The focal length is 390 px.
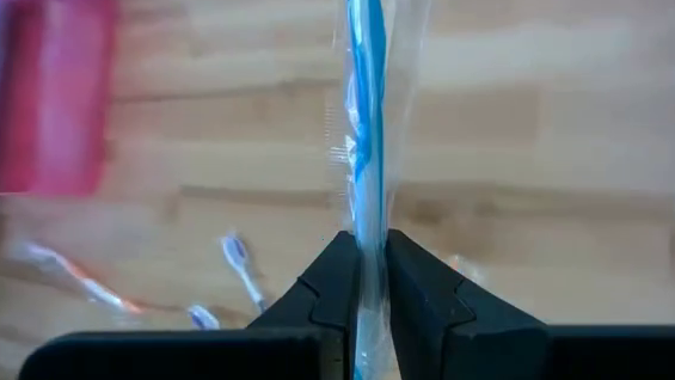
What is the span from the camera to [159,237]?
0.388 metres

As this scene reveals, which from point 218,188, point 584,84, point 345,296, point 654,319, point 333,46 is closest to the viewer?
point 345,296

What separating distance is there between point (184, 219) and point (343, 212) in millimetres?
165

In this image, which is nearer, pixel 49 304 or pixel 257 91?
pixel 257 91

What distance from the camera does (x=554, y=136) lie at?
269mm

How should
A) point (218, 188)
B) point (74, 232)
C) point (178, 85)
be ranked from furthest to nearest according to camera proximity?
point (74, 232)
point (178, 85)
point (218, 188)

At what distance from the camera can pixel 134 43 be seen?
1.412 ft

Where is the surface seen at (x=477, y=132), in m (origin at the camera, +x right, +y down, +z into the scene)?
(0.104, -0.043, 0.289)

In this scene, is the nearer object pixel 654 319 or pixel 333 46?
pixel 654 319

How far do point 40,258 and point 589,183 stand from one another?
0.549 m

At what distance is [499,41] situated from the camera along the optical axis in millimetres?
289

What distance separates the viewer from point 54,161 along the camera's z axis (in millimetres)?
381

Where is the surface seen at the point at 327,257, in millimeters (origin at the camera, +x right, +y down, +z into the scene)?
(-2, 15, 87)

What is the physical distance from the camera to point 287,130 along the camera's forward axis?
0.348m

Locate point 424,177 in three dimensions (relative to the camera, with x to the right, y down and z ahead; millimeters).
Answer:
(67, -10, 299)

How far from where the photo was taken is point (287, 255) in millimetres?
335

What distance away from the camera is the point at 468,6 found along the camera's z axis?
30.0 cm

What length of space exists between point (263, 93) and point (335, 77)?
72 mm

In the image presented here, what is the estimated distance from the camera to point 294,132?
0.345 m

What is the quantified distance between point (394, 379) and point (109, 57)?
44.3 cm

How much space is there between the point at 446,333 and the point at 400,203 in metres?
0.245

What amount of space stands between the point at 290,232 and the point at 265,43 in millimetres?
180

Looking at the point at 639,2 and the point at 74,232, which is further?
the point at 74,232
